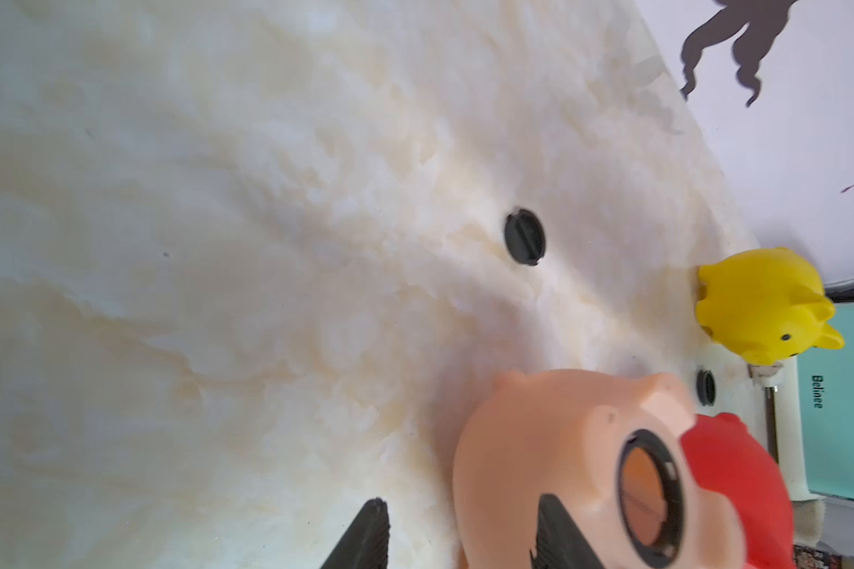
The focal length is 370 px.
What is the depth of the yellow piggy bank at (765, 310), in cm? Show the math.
Physical size ≈ 11.1 cm
Opposite edges: (751, 250), (778, 360)
Size in pixels = √((778 - 751)² + (360 - 250)²) = 113 px
Depth = focal length × physical size / size in pixels = 370 × 11.1 / 113 = 36.3 cm
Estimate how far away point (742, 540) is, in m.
0.142
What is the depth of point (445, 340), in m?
0.198
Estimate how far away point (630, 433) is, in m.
0.135
